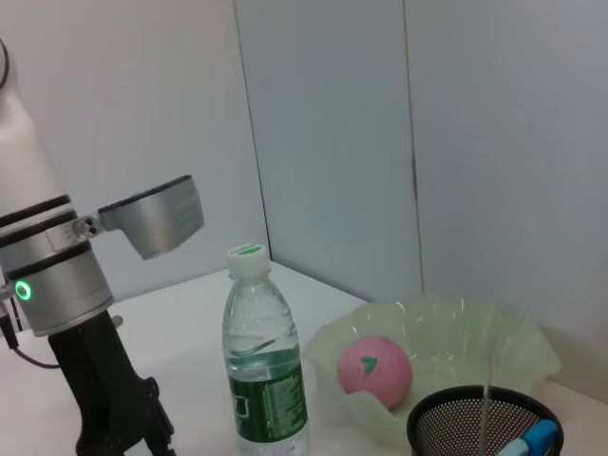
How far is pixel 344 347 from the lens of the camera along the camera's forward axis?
563 millimetres

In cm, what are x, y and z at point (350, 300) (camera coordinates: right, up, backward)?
(5.3, -9.7, -77.3)

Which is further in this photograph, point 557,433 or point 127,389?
point 127,389

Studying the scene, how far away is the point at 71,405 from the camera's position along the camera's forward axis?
59.7 cm

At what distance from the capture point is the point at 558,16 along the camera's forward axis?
1.438 feet

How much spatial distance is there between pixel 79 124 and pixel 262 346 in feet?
1.709

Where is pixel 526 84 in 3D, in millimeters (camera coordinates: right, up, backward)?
(177, 119, -476)

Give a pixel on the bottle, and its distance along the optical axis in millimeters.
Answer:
[264, 380], 434 millimeters

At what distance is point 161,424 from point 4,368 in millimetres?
391

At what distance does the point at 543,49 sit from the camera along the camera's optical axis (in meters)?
0.455

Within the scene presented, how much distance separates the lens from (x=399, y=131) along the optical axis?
62.5 centimetres

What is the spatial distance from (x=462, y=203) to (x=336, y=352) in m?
0.192

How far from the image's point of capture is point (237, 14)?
2.897 ft

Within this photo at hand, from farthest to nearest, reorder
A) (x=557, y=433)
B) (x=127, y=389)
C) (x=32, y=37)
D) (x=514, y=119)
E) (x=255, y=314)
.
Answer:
(x=32, y=37) → (x=514, y=119) → (x=255, y=314) → (x=127, y=389) → (x=557, y=433)

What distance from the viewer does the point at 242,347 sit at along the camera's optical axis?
0.431m

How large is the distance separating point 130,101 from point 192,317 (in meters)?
0.323

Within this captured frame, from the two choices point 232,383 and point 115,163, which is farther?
point 115,163

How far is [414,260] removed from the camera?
2.162 feet
